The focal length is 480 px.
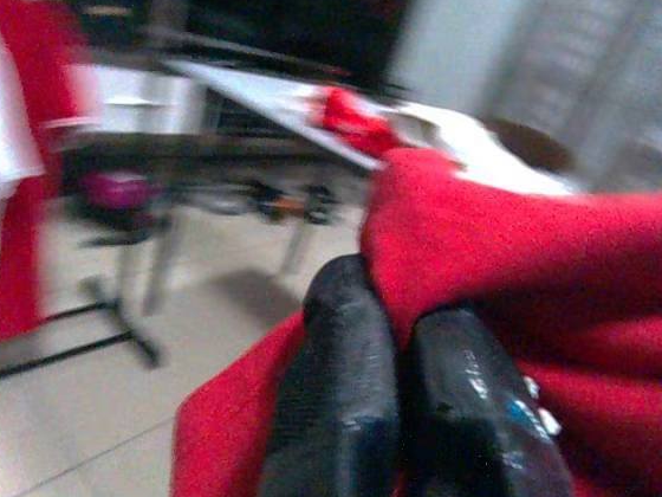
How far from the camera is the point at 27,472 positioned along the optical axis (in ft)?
2.828

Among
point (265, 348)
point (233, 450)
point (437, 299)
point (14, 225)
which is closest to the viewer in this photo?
point (437, 299)

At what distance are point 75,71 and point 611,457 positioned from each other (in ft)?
2.926

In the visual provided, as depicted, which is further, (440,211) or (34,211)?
(34,211)

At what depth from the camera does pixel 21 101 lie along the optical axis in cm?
73.7

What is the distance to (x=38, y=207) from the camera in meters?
0.844

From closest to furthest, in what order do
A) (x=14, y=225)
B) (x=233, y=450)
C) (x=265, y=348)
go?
(x=233, y=450), (x=265, y=348), (x=14, y=225)

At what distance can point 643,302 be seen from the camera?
0.240ft

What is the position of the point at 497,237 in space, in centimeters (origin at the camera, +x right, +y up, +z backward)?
(2.4, 0.2, -7.0)

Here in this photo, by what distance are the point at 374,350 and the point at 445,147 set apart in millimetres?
783

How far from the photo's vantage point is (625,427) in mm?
71

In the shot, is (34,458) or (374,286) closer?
(374,286)

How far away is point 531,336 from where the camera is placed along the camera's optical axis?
0.083m

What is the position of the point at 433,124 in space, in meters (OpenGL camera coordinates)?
(0.174, 0.210, -0.805)

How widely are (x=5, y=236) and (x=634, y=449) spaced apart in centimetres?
96.7

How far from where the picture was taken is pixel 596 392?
75 mm

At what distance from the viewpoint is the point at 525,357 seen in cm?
8.3

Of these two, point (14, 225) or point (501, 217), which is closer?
point (501, 217)

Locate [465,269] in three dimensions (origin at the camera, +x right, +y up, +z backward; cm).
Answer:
(1.9, -0.3, -6.9)

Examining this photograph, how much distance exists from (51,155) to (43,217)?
12.1 centimetres

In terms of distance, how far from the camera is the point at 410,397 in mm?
63

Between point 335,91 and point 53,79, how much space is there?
18.52 inches

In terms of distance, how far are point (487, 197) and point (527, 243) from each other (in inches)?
0.40
